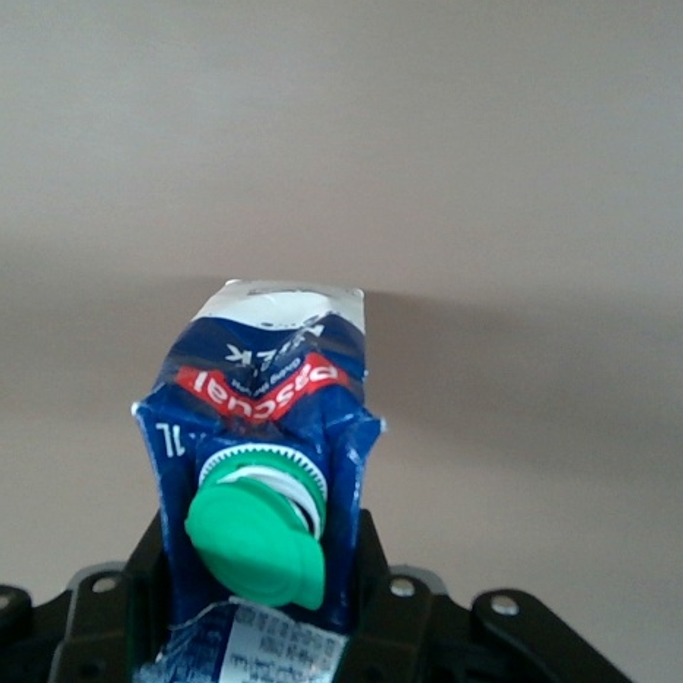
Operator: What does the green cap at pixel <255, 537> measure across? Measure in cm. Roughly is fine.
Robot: About 3cm, judging by the image.
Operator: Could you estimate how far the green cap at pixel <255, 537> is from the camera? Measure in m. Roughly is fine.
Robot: 0.12m.
